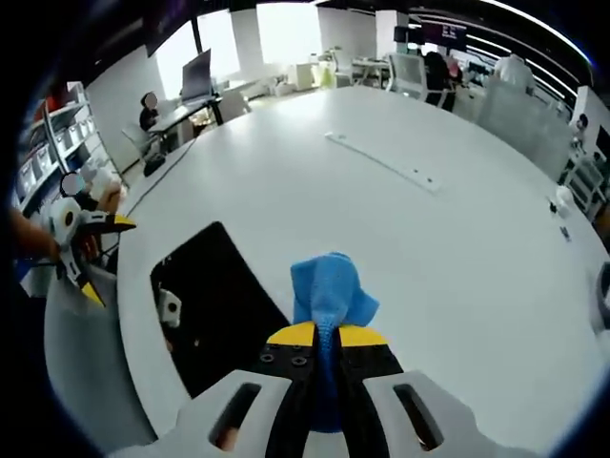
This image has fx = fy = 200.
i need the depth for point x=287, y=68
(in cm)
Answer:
~357.4 centimeters.
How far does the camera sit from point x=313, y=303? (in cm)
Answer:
~11.5 centimeters.
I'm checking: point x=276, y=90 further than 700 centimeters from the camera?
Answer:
No.
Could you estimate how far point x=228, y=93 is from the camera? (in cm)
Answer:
~159.5 centimeters.
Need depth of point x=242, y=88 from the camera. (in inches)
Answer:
~65.9 inches.
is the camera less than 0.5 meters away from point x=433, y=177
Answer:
Yes.
